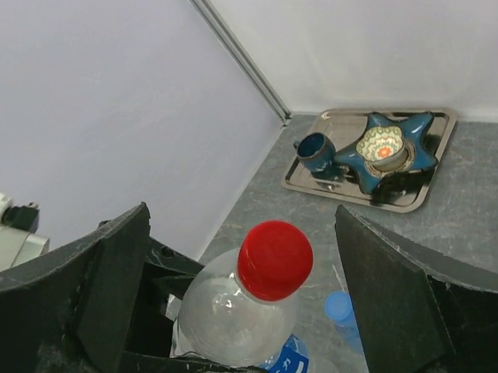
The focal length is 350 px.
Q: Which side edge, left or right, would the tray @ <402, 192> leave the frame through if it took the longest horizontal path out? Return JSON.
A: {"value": "left"}
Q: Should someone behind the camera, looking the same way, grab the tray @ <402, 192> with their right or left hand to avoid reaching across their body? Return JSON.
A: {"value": "right"}
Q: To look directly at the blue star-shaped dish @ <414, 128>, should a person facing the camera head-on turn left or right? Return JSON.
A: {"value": "left"}
